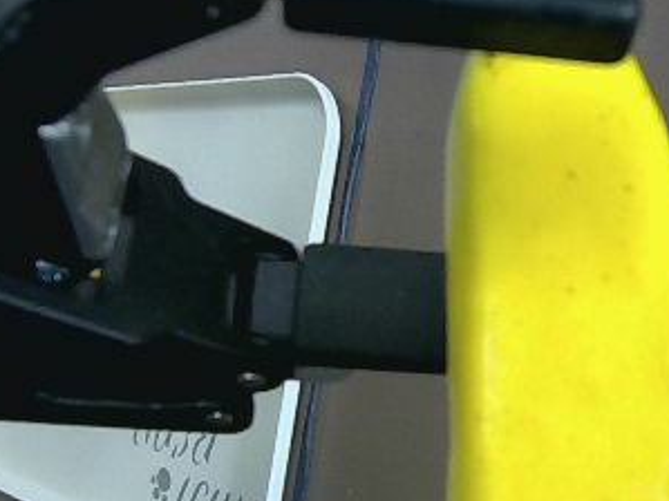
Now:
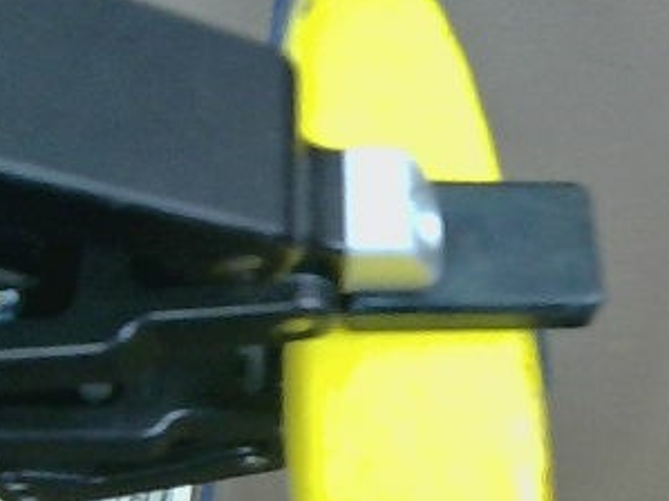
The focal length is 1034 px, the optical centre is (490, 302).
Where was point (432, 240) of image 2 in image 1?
moved
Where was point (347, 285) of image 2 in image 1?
moved
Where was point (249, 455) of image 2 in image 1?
moved
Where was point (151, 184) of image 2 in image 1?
moved
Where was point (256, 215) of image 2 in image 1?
moved
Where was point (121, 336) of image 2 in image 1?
moved
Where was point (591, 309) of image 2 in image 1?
moved
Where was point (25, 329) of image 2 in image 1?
moved
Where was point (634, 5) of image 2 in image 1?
out of view
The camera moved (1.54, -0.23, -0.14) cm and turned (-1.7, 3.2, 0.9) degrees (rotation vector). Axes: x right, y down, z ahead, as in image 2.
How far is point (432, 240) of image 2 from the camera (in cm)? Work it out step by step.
Same point in image 1: it moved, so can't triangulate
Estimated depth ≈ 13.5 cm
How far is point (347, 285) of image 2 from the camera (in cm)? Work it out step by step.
Same point in image 1: it moved, so can't triangulate
Estimated depth ≈ 13.2 cm
